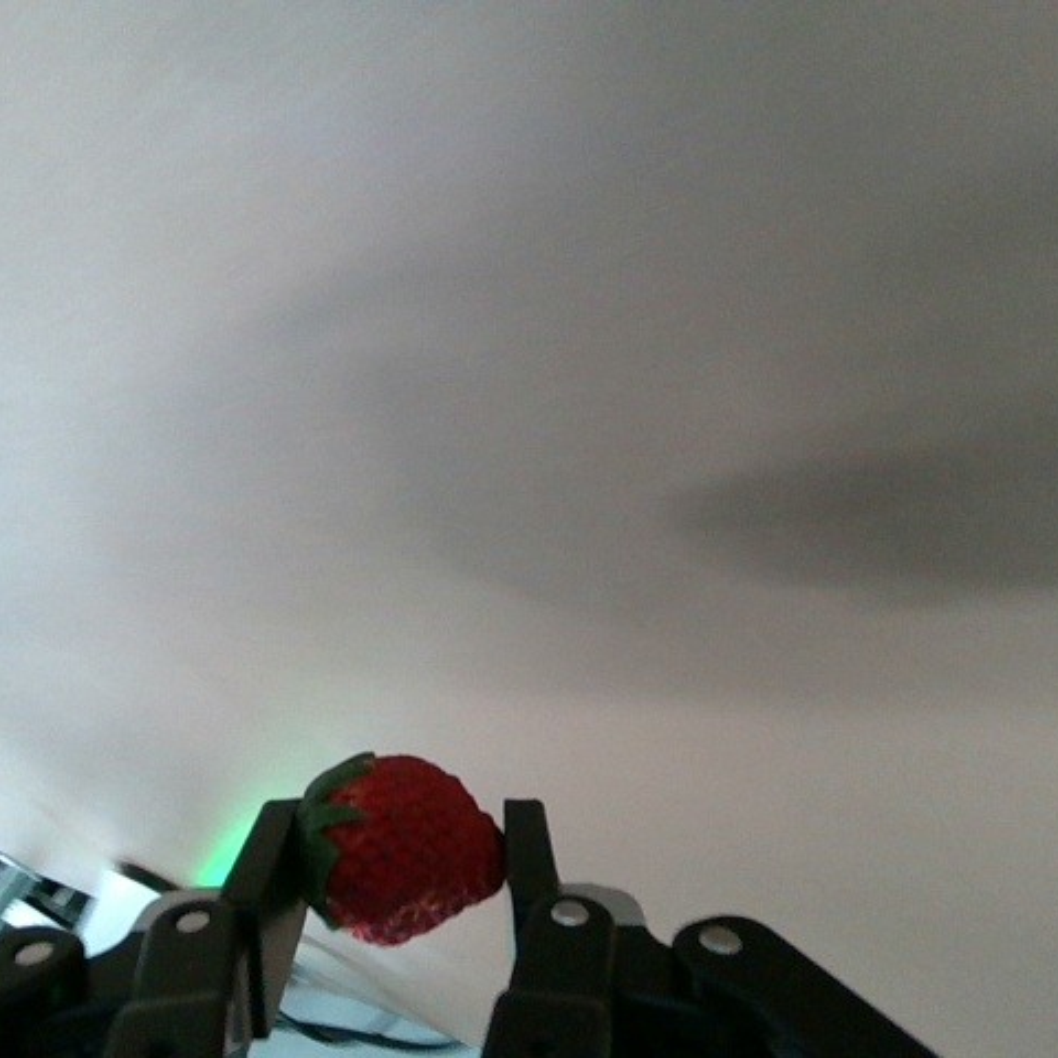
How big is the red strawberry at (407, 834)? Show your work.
True size ≈ 3.3 cm
Opposite edges: (304, 892), (473, 798)
Size in pixels = √((473 − 304)² + (892 − 798)²) = 193 px
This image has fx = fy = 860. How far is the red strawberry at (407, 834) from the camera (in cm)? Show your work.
Depth = focal length × true size ÷ size in pixels = 860 × 3.3 ÷ 193 = 14.7 cm
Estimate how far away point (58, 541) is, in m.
0.347
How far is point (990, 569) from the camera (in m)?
0.164
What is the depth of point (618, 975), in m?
0.108
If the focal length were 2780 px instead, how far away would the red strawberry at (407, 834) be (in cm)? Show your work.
Depth = focal length × true size ÷ size in pixels = 2780 × 3.3 ÷ 193 = 47.5 cm
